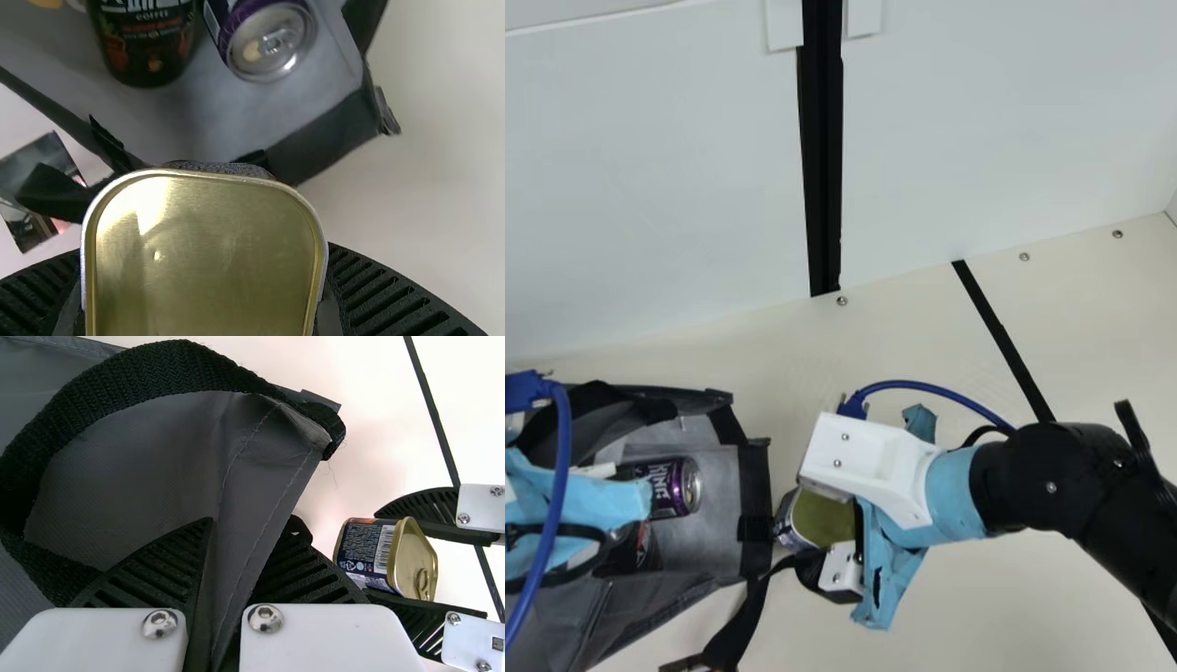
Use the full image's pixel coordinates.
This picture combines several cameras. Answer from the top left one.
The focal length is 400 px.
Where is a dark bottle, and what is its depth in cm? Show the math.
Location: (143, 28)
Edges: (97, 36), (194, 36)
Apparent size = 194 - 97 = 97 px
Real size ~ 6.0 cm
Depth = focal length * real size / apparent size = 400 * 6.0 / 97 = 24.7 cm
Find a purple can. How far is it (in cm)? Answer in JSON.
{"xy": [263, 36], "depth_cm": 22.2}
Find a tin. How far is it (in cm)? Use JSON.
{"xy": [203, 329], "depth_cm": 9.7}
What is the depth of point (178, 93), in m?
0.281
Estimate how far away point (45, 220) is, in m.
0.268
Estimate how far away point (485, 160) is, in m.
0.280
